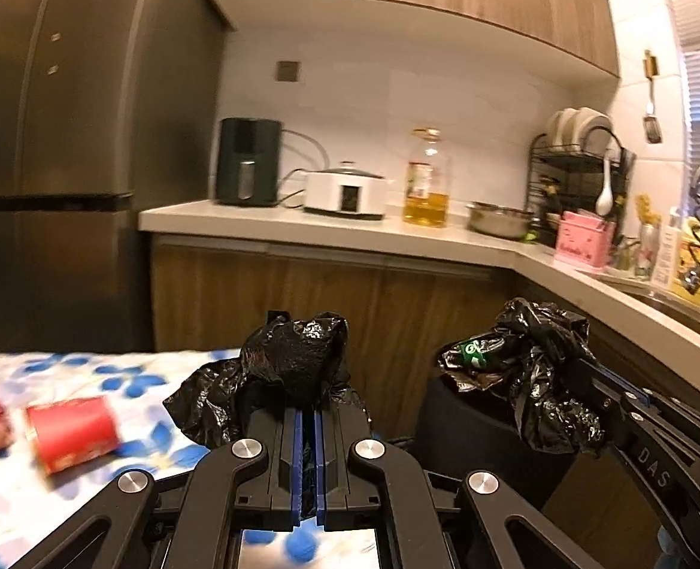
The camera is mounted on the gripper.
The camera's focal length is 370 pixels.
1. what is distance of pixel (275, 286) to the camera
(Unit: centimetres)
About 90.1 cm
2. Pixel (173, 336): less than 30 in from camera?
No
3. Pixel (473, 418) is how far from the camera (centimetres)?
About 30.9 cm
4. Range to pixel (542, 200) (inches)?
About 54.1 in
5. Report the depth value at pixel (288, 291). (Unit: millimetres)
About 906 mm
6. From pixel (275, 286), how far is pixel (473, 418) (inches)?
About 26.6 in
